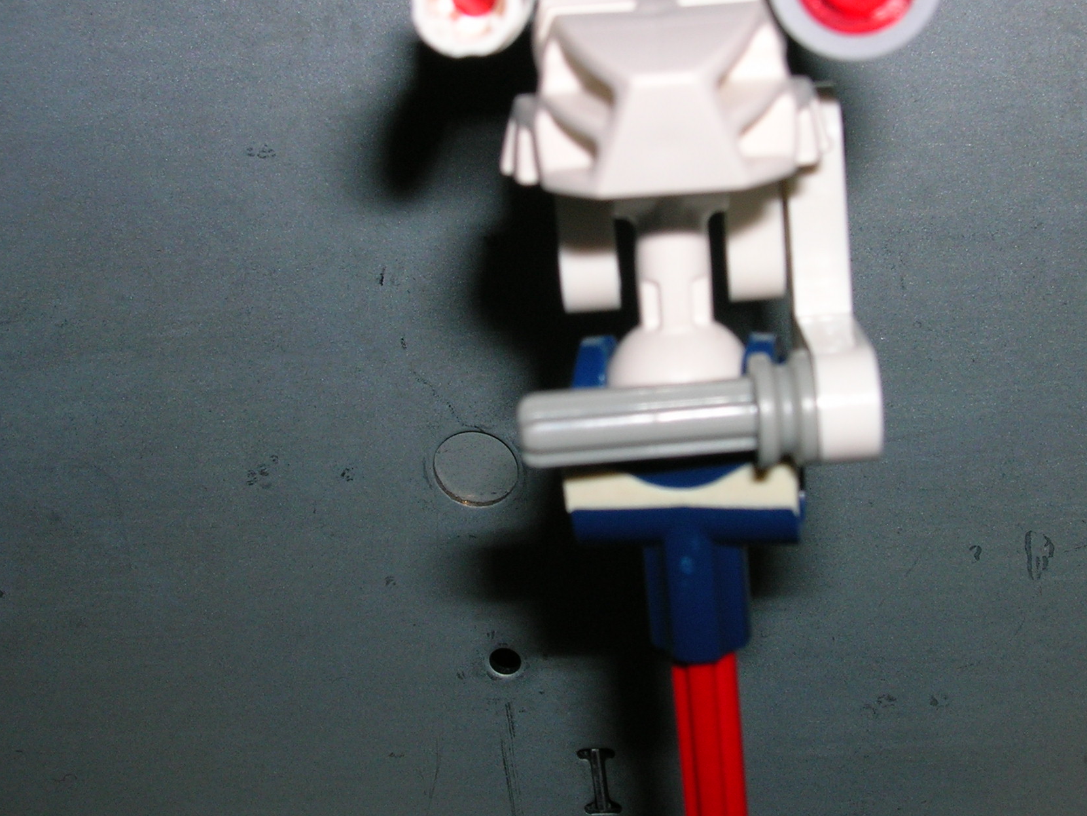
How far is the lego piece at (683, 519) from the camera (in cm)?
14.5
